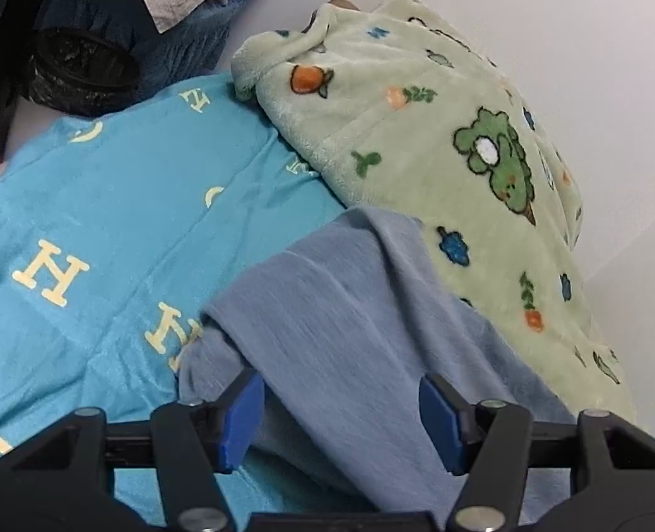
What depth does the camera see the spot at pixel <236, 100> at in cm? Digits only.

60.7

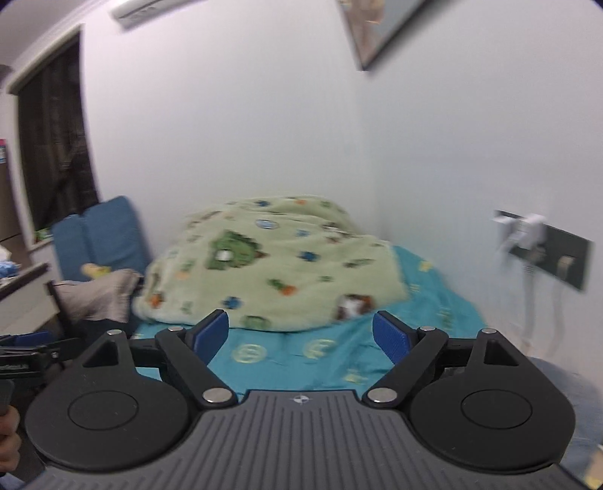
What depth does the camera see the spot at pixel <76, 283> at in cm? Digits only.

110.1

